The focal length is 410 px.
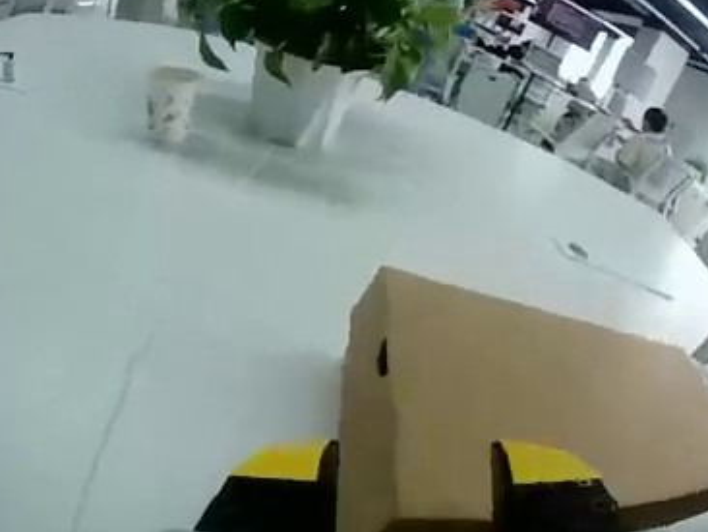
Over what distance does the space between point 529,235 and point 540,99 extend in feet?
15.660

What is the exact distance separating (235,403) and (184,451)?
48 millimetres

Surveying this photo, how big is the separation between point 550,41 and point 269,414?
3894 millimetres

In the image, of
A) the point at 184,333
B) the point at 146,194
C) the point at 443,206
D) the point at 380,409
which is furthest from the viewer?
the point at 443,206

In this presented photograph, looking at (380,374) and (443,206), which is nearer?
(380,374)

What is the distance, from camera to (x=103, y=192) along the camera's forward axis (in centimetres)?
35.3

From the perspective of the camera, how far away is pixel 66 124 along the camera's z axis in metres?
0.425

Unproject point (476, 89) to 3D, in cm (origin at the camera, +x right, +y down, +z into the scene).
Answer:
(93.4, -139.4, 290.9)

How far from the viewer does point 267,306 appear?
31.6cm

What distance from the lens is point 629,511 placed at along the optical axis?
0.141m

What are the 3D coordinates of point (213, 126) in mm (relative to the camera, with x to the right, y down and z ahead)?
(-199, -191, 525)

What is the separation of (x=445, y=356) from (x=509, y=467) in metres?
0.111

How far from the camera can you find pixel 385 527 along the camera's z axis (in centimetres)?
13.4

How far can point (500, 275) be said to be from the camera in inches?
17.99

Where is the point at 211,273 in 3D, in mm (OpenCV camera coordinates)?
(-117, 6, 323)

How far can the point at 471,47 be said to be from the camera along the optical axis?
2955mm

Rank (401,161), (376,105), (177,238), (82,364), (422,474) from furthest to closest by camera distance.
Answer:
(376,105), (401,161), (177,238), (82,364), (422,474)

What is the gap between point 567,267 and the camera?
0.534 meters

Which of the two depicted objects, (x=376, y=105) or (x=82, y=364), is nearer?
(x=82, y=364)

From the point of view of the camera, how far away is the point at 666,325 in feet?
1.664

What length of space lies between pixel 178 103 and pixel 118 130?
104mm

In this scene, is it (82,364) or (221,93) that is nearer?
(82,364)

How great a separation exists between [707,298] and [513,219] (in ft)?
1.939
